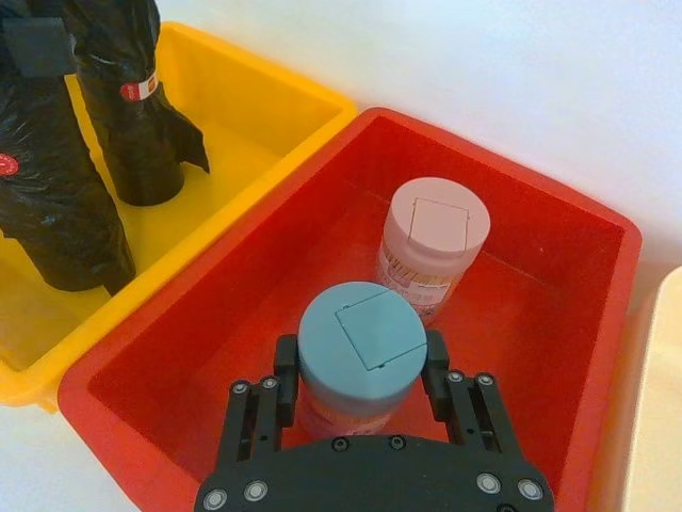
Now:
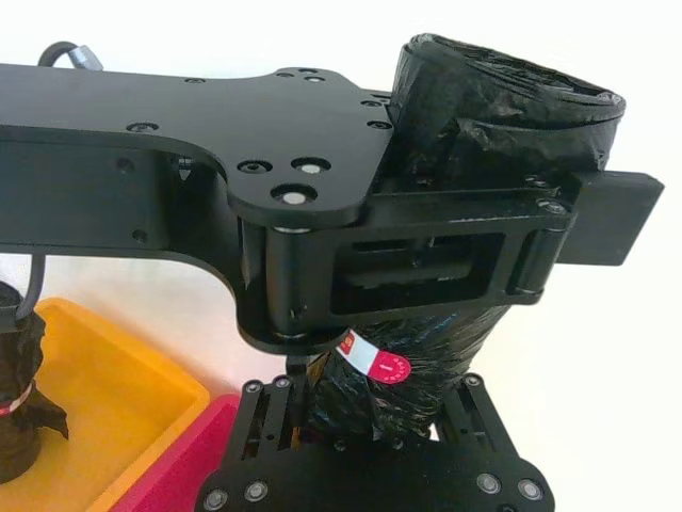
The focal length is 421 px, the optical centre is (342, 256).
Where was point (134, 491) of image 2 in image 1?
[286, 182]
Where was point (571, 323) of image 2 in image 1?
out of view
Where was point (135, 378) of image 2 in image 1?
[269, 105]
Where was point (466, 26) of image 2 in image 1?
out of view
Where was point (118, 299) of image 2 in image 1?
[237, 17]
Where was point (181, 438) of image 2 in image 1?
[332, 142]
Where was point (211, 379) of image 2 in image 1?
[356, 101]
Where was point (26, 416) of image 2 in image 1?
[160, 118]
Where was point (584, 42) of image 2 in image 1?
out of view
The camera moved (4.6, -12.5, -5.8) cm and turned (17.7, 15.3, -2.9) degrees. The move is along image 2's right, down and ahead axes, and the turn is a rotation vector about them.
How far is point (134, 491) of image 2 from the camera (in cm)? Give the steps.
In image 1: (286, 182)
Lens distortion: small
Corrected for the turn = (286, 182) rotated by (-17.7, -15.3, 2.9) degrees = (165, 307)
Disparity in y = 307 − 491 = -184 px
Pixels from centre = 307 − 256 = 51 px
Depth = (focal length × move down − pixels from centre × move ahead) ÷ disparity = (421 × (-12.5) − 51 × (-5.8)) ÷ (-184) = (-5262.5 − (-295.8)) ÷ (-184) = -4966.7 ÷ (-184) = 27.0 cm
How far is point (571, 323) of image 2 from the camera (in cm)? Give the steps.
In image 1: out of view, so can't triangulate
Depth by eye ≈ 23.0 cm
